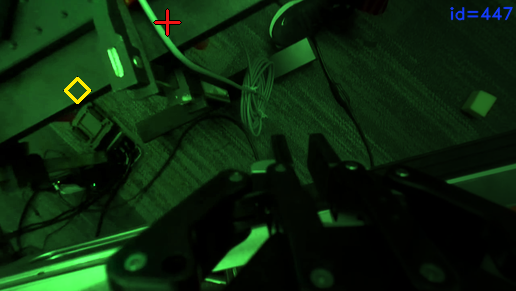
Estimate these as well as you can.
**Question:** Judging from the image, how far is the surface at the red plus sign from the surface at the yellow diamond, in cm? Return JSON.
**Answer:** {"answer_cm": 12.4}

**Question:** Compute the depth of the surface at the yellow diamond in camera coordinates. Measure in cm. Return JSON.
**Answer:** {"answer_cm": 31.5}

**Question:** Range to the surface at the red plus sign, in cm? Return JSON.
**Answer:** {"answer_cm": 28.6}

